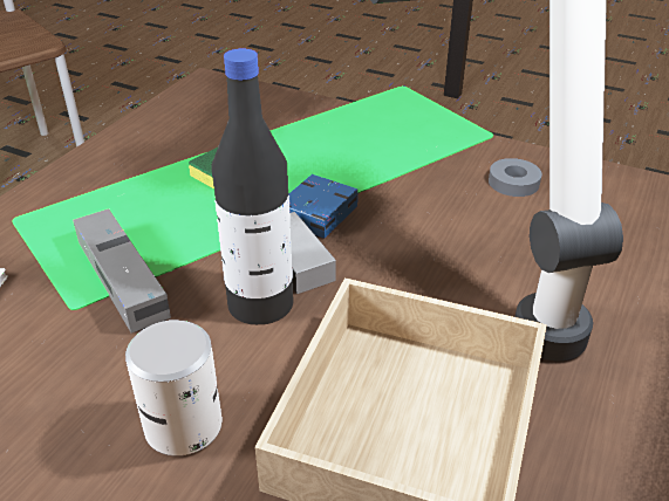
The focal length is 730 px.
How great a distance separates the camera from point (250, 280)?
77.5 centimetres

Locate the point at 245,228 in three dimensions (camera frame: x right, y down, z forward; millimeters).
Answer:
(-90, -22, 733)

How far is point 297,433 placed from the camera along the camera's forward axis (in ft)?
2.280

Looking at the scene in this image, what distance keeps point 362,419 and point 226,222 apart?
0.238 metres

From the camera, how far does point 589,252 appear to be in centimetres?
69.2

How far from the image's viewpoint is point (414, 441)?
0.688 metres

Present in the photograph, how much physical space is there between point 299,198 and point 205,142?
0.256 metres

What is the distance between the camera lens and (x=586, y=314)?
780 millimetres

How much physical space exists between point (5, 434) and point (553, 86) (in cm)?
61.1

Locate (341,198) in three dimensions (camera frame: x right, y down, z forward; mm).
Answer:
(9, -68, 959)

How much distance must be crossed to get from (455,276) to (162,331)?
38.1cm

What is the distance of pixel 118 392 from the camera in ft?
2.421

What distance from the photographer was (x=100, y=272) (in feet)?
2.789

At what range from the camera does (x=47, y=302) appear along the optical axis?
0.844m

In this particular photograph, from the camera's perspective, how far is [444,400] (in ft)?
2.385

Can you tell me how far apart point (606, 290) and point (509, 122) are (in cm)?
199.5

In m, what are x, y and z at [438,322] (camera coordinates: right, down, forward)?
(0.109, 0.075, 0.765)
